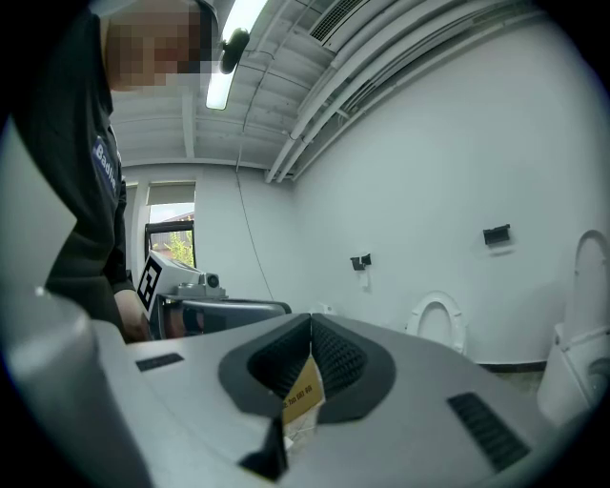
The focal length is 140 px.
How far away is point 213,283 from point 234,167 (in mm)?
2439

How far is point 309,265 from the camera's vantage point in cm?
210.8

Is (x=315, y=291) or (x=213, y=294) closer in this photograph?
(x=213, y=294)

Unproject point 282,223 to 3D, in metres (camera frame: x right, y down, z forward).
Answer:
(-0.379, -0.289, 2.143)

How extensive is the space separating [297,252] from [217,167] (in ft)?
5.958

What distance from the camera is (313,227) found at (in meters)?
1.992

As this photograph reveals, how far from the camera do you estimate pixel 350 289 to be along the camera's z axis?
1506 mm

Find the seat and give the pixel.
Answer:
[436, 322]

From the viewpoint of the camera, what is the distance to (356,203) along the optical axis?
138.1 centimetres

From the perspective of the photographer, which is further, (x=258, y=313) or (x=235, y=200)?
(x=235, y=200)

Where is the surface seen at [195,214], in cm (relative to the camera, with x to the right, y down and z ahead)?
(-145.1, -36.0, 158.1)

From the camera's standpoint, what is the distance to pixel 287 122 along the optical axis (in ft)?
5.129

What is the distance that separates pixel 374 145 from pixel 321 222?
105.8 cm

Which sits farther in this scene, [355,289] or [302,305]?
[302,305]

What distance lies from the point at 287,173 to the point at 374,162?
149.9 cm

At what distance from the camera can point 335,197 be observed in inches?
63.46

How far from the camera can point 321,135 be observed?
1748mm

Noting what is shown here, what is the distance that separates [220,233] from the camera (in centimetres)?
169.3
